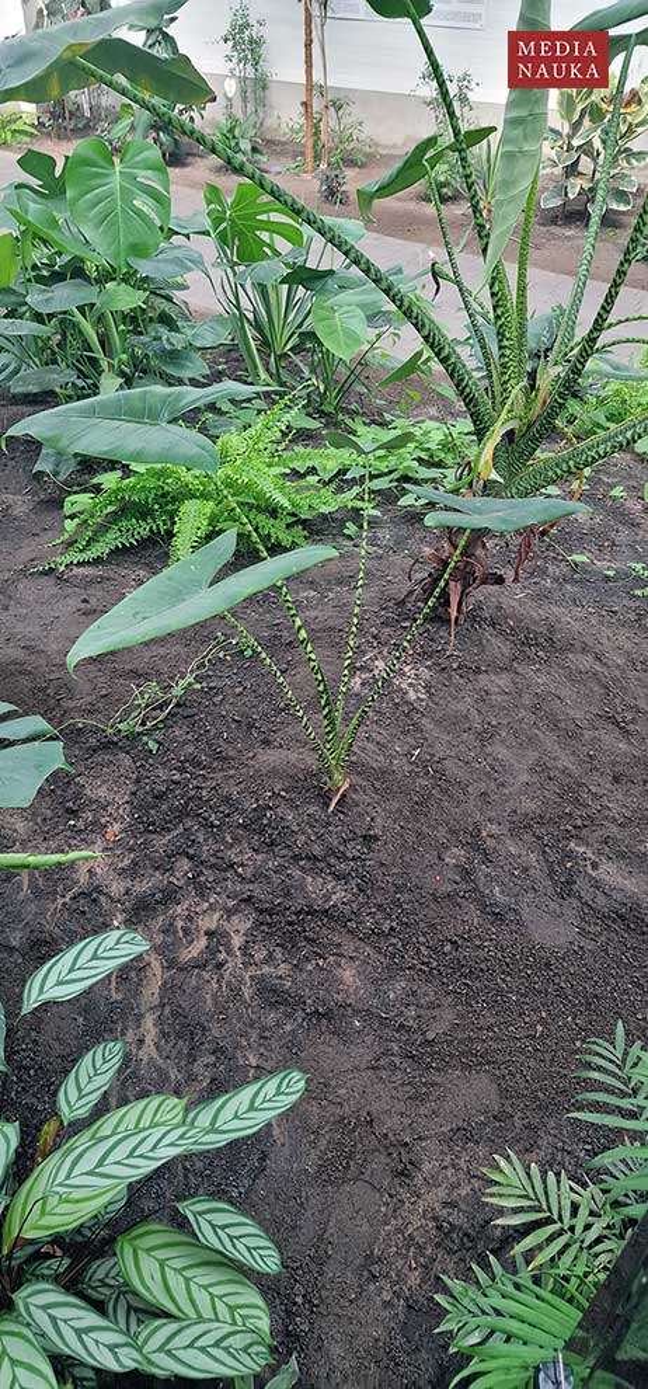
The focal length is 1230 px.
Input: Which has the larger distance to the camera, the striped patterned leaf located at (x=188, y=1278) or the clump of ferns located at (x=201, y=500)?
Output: clump of ferns
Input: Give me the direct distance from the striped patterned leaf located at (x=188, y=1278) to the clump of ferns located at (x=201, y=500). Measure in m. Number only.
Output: 1.85
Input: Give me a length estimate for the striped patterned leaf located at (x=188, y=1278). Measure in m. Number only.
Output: 0.21
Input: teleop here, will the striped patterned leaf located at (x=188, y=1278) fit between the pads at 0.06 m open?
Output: No.
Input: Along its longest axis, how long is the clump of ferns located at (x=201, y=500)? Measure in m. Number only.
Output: 0.73
